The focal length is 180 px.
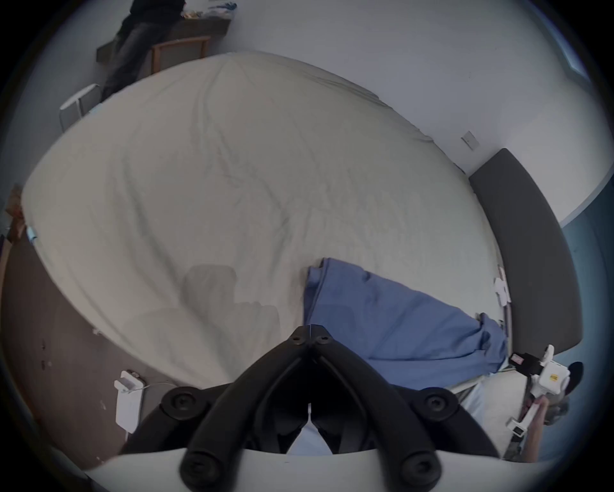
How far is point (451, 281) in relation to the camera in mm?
342

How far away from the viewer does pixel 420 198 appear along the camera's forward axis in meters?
0.429

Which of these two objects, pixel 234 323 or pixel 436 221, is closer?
pixel 234 323

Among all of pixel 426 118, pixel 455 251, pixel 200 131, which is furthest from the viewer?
pixel 426 118

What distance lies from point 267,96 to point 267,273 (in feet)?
1.544

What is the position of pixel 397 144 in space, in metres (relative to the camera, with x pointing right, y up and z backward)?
(0.336, 0.381, -0.556)

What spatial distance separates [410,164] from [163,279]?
0.695 meters

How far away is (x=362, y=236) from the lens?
27.1 cm

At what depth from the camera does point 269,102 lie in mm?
359

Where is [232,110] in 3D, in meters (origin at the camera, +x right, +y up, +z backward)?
(-0.160, 0.288, -0.296)

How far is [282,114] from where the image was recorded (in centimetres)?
35.0

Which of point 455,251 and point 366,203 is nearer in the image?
point 366,203

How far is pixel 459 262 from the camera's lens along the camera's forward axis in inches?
15.68

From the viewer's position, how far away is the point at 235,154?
0.245 meters

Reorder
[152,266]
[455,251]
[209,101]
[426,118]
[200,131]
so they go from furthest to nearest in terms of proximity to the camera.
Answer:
[426,118]
[455,251]
[209,101]
[200,131]
[152,266]

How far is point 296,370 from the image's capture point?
0.070 metres

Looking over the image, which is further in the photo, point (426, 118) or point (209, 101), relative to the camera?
point (426, 118)

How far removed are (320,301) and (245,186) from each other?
17.6 centimetres

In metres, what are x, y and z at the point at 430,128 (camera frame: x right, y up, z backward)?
(0.923, 0.882, -0.969)

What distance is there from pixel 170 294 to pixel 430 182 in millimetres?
741

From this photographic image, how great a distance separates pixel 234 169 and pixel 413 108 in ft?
4.536

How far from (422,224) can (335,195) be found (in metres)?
0.242

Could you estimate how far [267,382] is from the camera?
0.181 ft
